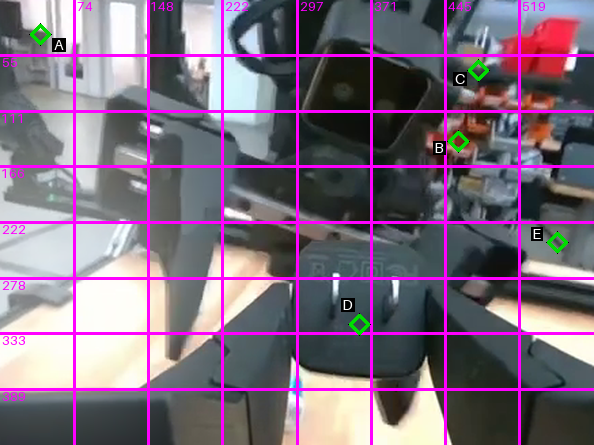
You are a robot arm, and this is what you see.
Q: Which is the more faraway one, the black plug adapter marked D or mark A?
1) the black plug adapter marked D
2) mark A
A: 2
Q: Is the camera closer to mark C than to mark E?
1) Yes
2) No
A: 1
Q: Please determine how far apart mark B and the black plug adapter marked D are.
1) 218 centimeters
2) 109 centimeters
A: 1
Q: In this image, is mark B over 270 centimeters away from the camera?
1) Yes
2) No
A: 2
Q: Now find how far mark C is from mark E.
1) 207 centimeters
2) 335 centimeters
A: 1
